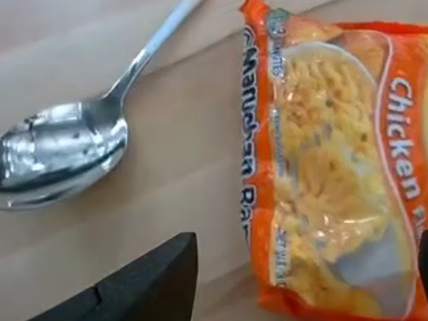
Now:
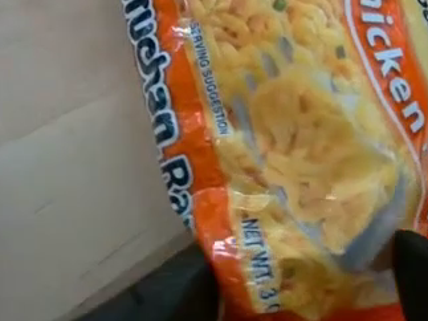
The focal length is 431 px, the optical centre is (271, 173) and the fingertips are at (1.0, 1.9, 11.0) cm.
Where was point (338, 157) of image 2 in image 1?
[348, 203]
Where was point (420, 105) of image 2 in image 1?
[419, 181]
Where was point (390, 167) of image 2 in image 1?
[381, 217]
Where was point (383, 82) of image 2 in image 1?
[391, 161]
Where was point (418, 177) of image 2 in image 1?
[406, 229]
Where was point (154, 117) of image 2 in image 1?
[243, 159]
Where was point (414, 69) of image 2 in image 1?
[420, 156]
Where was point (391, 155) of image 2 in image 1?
[384, 210]
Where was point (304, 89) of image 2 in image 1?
[333, 156]
